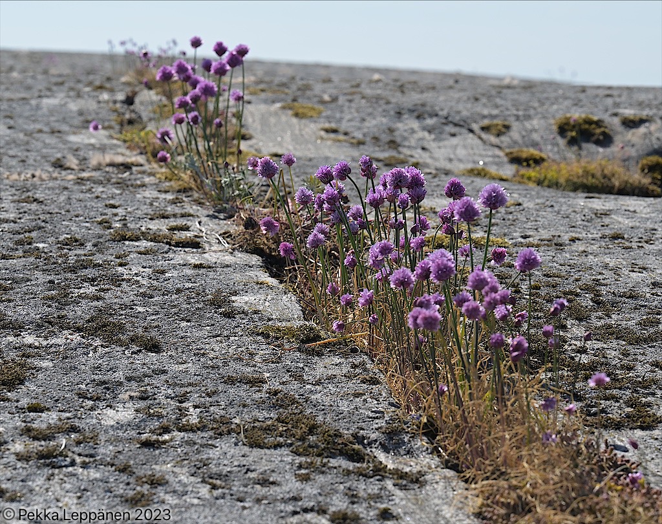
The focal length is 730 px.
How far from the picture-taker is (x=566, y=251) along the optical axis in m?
5.20

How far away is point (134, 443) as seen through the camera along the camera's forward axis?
2791 mm

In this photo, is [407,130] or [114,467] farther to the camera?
[407,130]

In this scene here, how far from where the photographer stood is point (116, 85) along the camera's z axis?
42.3ft

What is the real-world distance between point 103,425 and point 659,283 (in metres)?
3.43

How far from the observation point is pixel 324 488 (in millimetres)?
2576

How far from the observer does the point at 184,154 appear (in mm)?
7113

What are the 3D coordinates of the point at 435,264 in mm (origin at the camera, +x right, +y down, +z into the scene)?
(406, 9, 2852)

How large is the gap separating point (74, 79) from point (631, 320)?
38.7ft

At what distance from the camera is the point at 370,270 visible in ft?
13.5

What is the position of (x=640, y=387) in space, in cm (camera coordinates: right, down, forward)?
(141, 57, 334)

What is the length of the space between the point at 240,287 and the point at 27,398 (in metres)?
1.55

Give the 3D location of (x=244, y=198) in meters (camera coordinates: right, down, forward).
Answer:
(-0.69, -0.50, 5.78)

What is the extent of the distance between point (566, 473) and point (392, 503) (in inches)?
23.8

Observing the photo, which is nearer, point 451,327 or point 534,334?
point 451,327

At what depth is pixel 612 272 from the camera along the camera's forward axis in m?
4.77

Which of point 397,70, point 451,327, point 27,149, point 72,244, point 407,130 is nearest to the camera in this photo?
point 451,327

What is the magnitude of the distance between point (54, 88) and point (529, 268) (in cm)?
1101

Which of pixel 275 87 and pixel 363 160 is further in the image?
pixel 275 87

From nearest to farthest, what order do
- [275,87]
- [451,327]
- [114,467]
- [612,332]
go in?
[114,467] < [451,327] < [612,332] < [275,87]

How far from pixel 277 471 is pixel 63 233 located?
3.30 m

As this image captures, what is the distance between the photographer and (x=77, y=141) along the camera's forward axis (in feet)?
29.2

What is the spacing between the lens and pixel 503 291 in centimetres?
283
